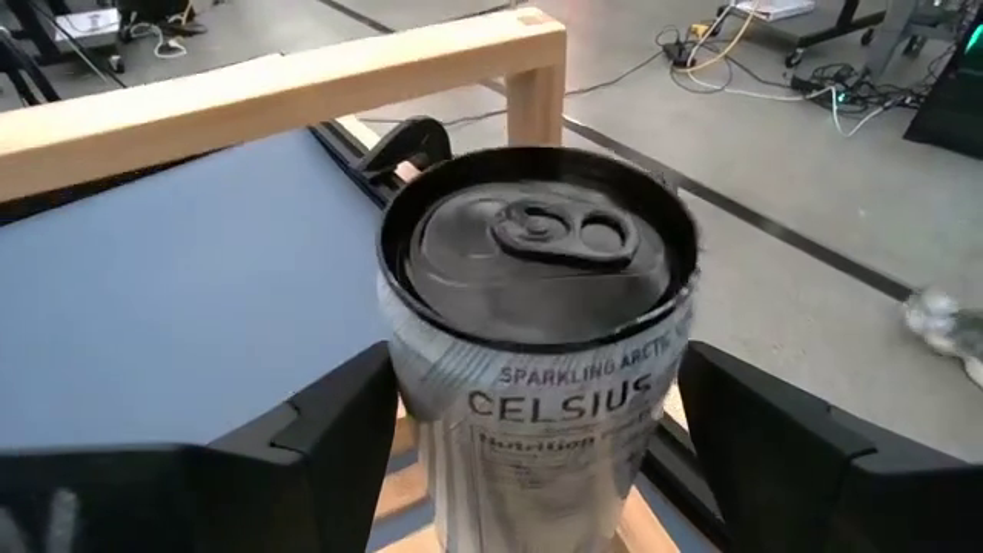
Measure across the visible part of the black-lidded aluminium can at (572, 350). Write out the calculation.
Physical span ~ 5.1 cm
Opposite edges: (390, 350), (682, 350)
Apparent span = 682 - 390 = 292 px
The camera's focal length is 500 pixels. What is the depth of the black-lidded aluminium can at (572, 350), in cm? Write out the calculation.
Depth = focal length * physical span / apparent span = 500 * 5.1 / 292 = 8.7 cm
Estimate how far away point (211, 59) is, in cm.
246.5
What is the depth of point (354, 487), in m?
0.077
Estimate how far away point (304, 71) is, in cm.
11.1
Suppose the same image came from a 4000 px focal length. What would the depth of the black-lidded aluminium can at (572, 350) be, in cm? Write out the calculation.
Depth = focal length * physical span / apparent span = 4000 * 5.1 / 292 = 69.9 cm
